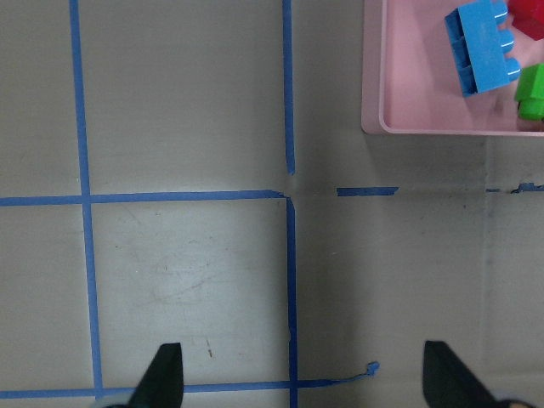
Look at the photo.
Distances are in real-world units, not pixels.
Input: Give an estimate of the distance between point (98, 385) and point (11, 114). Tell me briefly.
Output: Roughly 33.8 cm.
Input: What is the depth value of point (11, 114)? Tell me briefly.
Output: Maybe 44.9 cm.
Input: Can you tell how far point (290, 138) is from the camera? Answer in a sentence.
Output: It's about 46.3 cm away.
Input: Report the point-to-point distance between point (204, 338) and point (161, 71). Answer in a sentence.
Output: They're about 32.1 cm apart.
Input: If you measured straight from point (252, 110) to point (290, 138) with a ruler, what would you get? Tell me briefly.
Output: Best guess: 5.4 cm.
